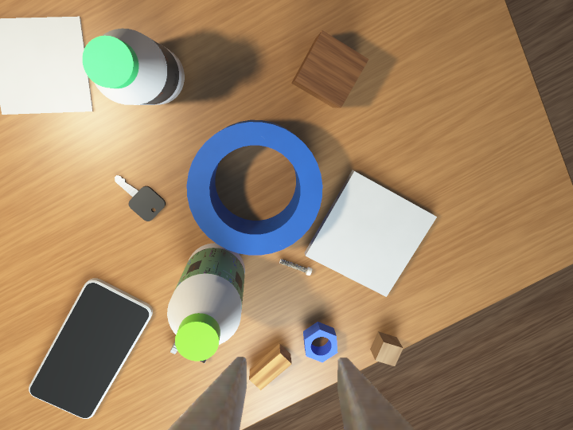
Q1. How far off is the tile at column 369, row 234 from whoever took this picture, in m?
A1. Roughly 0.427m.

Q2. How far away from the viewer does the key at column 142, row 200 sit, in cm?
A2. Roughly 41.3cm.

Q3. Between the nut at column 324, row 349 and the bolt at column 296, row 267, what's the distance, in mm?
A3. Roughly 94mm.

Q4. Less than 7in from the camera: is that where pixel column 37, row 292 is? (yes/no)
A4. No.

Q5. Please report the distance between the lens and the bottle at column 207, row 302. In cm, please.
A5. Roughly 32.6cm.

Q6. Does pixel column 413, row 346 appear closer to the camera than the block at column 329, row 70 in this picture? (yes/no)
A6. No.

